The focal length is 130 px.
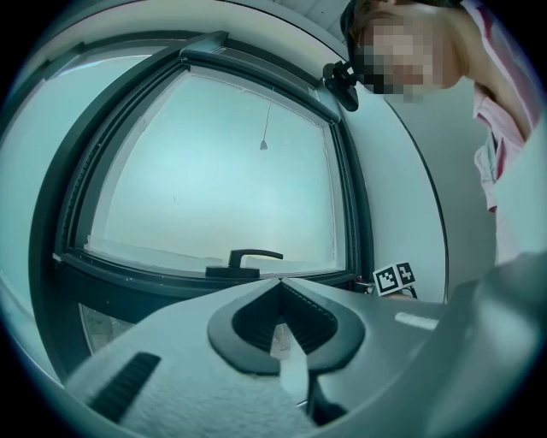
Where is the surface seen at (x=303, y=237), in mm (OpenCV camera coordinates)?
(92, 66, 414)

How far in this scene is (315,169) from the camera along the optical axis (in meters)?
0.51

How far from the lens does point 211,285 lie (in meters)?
0.21

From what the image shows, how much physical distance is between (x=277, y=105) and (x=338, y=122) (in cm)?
34.5

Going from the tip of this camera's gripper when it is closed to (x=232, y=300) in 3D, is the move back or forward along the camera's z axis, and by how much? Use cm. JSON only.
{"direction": "back", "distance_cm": 4.0}

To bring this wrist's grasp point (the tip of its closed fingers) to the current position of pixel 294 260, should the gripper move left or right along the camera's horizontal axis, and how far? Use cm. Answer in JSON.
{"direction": "right", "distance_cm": 4.9}

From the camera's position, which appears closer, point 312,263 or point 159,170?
point 159,170

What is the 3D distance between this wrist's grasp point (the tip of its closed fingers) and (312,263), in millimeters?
336

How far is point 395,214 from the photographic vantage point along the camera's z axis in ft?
1.22

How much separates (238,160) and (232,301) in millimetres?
374

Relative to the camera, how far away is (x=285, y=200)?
0.41 meters

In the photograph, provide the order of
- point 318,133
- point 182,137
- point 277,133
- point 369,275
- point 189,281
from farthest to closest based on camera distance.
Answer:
point 318,133 → point 277,133 → point 369,275 → point 182,137 → point 189,281

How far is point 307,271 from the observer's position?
0.39 metres

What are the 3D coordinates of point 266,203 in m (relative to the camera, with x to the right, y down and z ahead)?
(-0.027, -0.041, 0.372)

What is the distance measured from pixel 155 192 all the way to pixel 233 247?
235mm

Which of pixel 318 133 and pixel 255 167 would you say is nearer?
pixel 255 167

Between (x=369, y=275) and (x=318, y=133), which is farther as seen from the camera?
(x=318, y=133)

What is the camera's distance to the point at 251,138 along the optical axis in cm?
39.5

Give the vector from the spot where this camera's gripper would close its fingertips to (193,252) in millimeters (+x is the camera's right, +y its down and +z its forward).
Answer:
(-194, 28, 149)

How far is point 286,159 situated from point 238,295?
0.46m

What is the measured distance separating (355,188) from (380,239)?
0.739 feet

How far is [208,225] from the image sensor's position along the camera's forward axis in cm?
28.8

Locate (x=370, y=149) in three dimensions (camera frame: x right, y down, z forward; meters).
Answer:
(0.431, -0.309, 0.469)

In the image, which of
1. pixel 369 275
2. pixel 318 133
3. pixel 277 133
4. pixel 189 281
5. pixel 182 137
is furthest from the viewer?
pixel 318 133

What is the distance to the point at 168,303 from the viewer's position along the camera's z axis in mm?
160

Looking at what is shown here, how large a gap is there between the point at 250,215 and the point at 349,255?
0.37 m

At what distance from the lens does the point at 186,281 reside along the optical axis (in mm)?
192
